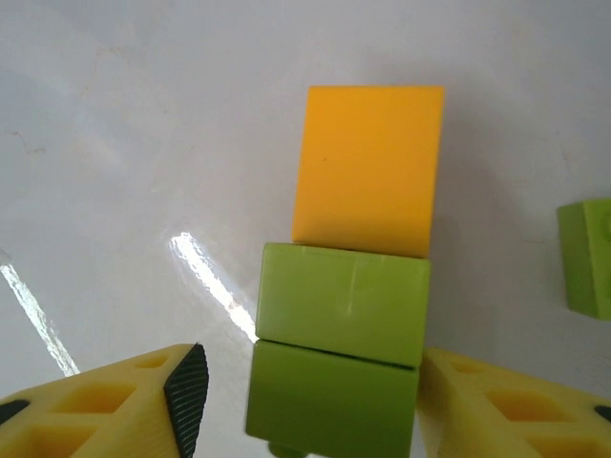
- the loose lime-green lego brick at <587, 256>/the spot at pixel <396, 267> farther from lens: The loose lime-green lego brick at <587, 256>
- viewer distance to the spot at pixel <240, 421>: 14.0 centimetres
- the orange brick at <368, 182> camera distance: 8.5 centimetres
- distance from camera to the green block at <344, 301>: 7.8 centimetres
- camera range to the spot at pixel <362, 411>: 7.6 centimetres
